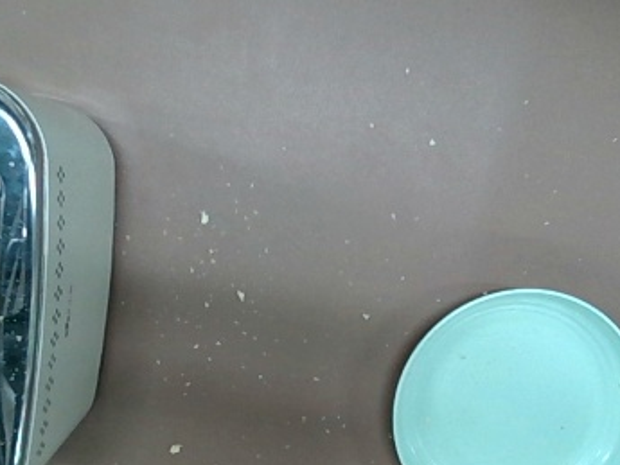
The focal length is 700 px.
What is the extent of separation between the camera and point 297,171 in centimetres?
53.2

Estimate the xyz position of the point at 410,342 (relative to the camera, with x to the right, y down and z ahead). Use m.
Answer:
(0.079, 0.087, 0.546)

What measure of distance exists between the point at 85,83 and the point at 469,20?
288mm

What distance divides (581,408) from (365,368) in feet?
0.58

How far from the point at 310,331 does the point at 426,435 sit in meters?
0.12

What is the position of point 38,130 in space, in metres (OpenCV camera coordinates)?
(-0.137, -0.051, 0.351)

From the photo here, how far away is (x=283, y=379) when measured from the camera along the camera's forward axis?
21.36 inches

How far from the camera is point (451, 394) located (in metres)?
0.54

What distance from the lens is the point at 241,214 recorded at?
532 millimetres

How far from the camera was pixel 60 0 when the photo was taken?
51.2cm

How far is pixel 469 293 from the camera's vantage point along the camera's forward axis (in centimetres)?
54.6

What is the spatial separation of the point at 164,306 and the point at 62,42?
20.9 centimetres

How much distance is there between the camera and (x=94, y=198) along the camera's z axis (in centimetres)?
45.1

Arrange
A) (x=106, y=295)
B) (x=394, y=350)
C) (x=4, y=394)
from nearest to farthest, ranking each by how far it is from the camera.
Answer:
(x=4, y=394)
(x=106, y=295)
(x=394, y=350)

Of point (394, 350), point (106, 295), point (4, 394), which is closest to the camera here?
point (4, 394)

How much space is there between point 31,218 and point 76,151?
74 mm

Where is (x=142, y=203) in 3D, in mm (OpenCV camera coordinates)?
(-126, -21, 527)

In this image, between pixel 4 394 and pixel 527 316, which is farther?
pixel 527 316

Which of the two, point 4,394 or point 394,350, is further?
point 394,350

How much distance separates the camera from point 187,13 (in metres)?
0.52

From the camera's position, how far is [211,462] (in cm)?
54.5

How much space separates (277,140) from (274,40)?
73 mm
